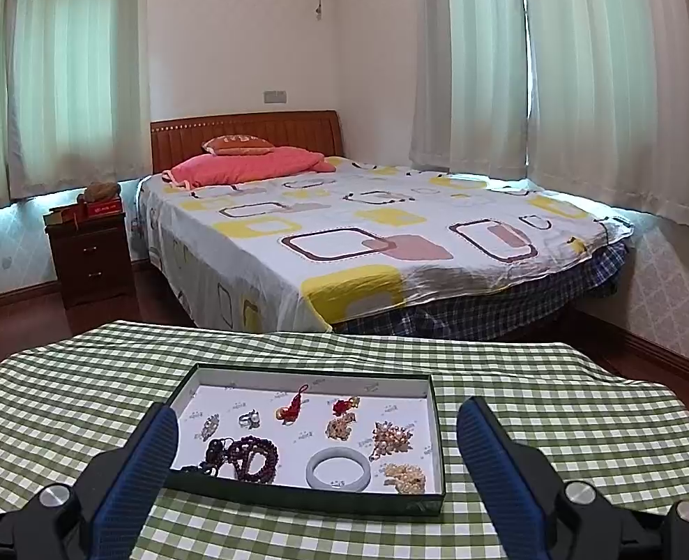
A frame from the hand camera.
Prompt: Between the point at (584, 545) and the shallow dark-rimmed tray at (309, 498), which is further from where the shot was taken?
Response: The shallow dark-rimmed tray at (309, 498).

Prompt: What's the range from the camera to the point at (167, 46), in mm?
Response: Approx. 2280 mm.

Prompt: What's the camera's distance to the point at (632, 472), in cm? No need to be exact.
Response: Approx. 39 cm.

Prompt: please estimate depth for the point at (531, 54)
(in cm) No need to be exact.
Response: Approx. 161 cm.

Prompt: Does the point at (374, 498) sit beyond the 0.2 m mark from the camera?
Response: Yes.

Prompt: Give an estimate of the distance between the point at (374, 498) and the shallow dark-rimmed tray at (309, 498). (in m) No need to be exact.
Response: Approx. 0.06 m.

